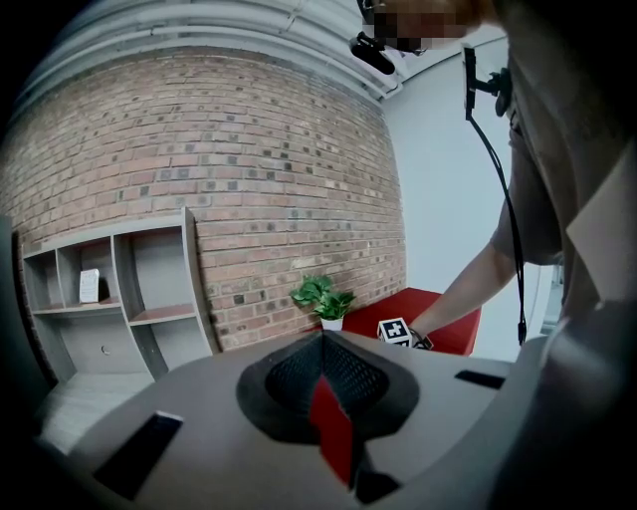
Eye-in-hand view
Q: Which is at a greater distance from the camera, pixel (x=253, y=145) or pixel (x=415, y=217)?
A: pixel (x=415, y=217)
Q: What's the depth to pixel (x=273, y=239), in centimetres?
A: 65 cm
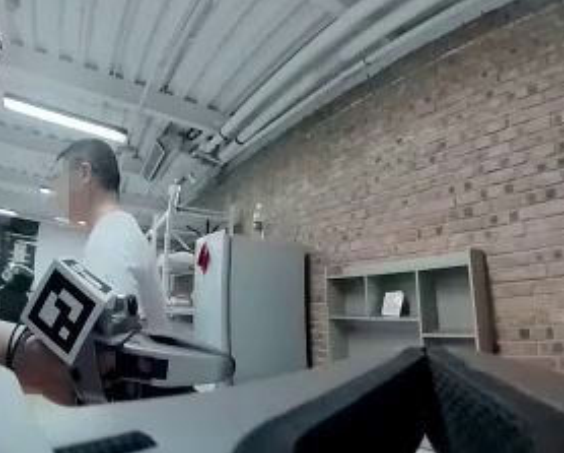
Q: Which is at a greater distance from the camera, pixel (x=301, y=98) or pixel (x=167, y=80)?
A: pixel (x=167, y=80)
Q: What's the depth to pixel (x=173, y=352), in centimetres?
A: 30 cm
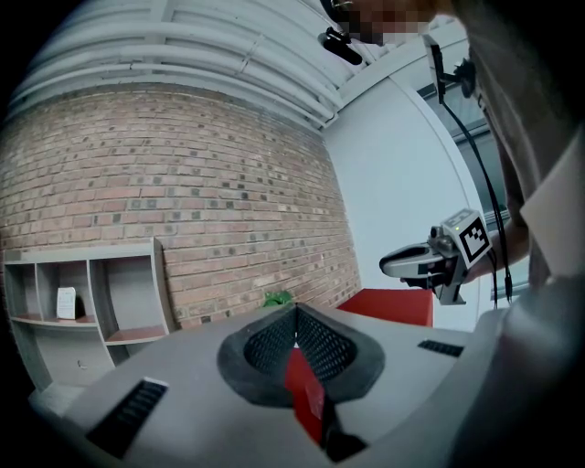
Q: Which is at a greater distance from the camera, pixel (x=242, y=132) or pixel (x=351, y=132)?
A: pixel (x=351, y=132)
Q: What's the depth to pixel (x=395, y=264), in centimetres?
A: 20 cm
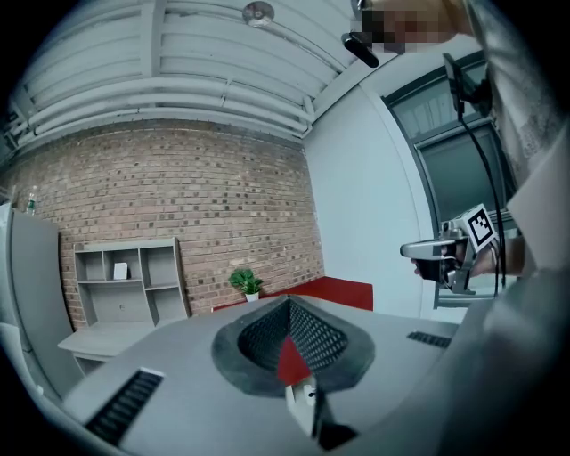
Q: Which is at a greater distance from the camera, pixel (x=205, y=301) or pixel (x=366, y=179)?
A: pixel (x=366, y=179)
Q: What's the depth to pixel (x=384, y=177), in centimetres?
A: 94 cm
